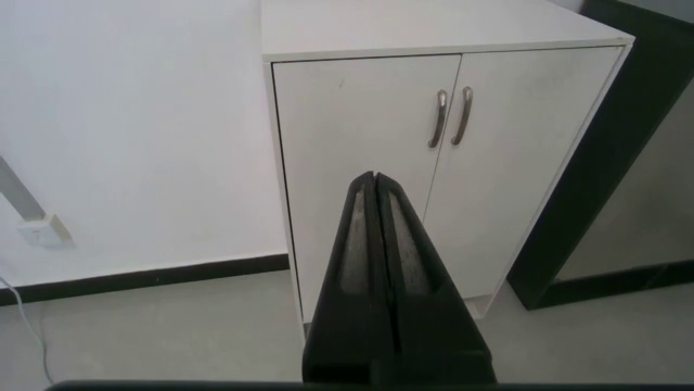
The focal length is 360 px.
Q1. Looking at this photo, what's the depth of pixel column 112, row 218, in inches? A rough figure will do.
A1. 39in

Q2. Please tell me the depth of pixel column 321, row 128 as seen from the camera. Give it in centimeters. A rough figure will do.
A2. 54cm

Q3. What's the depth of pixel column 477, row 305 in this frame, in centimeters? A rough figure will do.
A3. 113cm

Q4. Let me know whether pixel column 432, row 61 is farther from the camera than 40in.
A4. no

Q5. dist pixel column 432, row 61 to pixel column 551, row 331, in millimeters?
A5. 1069mm

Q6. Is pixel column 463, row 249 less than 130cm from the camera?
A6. yes

